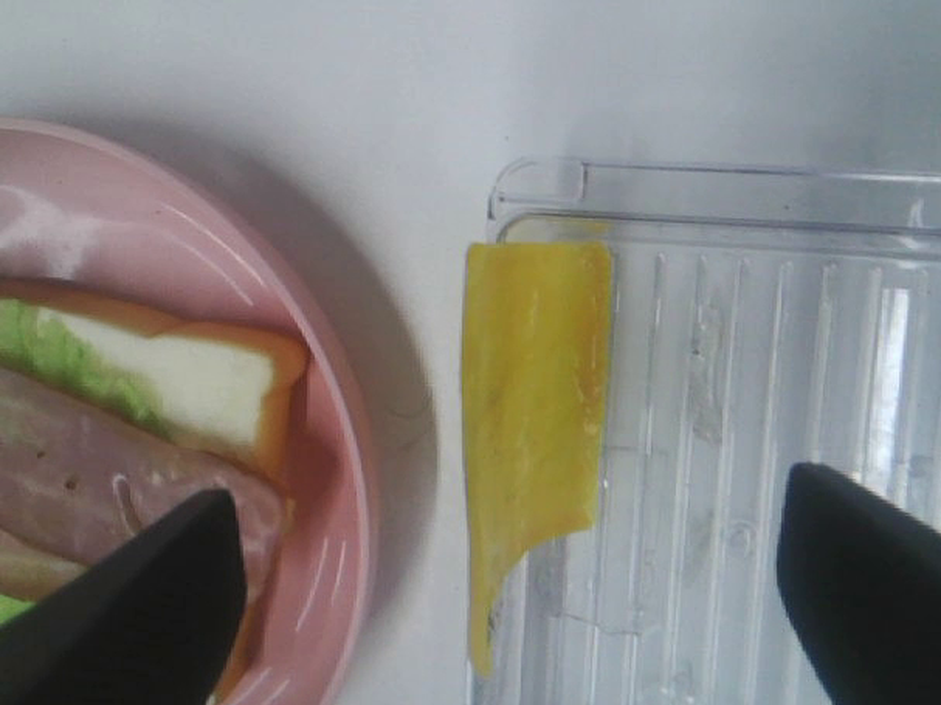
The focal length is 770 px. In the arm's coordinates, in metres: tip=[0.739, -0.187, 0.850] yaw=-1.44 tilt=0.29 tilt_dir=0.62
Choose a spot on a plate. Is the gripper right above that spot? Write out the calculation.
Plate: at (95, 216)
Going straight down, the gripper lands at: (526, 440)
Offset right in the picture ~ -0.129 m
Offset up in the picture ~ 0.051 m
Picture right, in the arm's axes = (cos(yaw), sin(yaw)) = (cos(-1.44), sin(-1.44)) = (0.130, -0.991)
Picture up, in the arm's axes = (-sin(yaw), cos(yaw)) = (0.991, 0.130)
Move = offset right * picture right + offset up * picture up = -0.129 * (0.130, -0.991) + 0.051 * (0.991, 0.130) = (0.034, 0.134) m
New position = tip + move = (0.739, -0.187) + (0.034, 0.134) = (0.773, -0.053) m
Distance to move = sqrt(0.034**2 + 0.134**2) = 0.138 m
Lined up (within 0.02 m)? 0.138 >= 0.02, so no
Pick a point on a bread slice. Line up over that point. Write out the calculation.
Bread slice: at (208, 386)
Going straight down, the gripper lands at: (526, 440)
Offset right in the picture ~ -0.087 m
Offset up in the picture ~ 0.005 m
Picture right, in the arm's axes = (cos(yaw), sin(yaw)) = (cos(-1.44), sin(-1.44)) = (0.130, -0.991)
Picture up, in the arm's axes = (-sin(yaw), cos(yaw)) = (0.991, 0.130)
Move = offset right * picture right + offset up * picture up = -0.087 * (0.130, -0.991) + 0.005 * (0.991, 0.130) = (-0.006, 0.087) m
New position = tip + move = (0.739, -0.187) + (-0.006, 0.087) = (0.733, -0.100) m
Distance to move = sqrt((-0.006)**2 + 0.087**2) = 0.087 m
Lined up before moving (within 0.02 m)? 0.087 >= 0.02, so no
